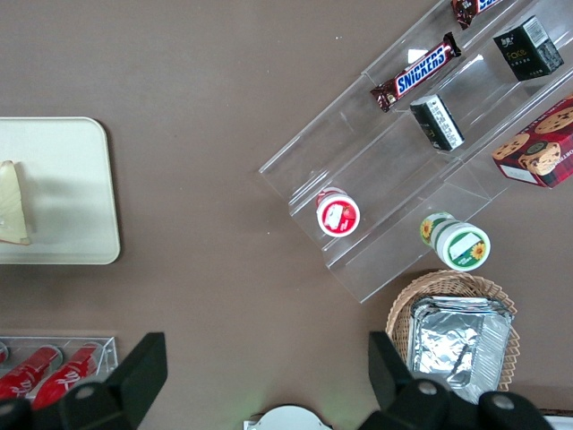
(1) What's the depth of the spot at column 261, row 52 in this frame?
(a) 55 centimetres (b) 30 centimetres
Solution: a
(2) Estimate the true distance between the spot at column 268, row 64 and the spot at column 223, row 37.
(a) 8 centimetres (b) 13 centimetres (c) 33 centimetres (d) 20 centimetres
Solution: a
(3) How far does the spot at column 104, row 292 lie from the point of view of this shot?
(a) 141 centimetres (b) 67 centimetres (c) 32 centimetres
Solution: b
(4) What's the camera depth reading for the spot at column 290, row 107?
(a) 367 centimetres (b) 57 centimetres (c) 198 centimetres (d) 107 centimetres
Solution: b
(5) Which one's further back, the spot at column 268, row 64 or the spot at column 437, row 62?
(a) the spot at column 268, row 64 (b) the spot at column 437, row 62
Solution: a
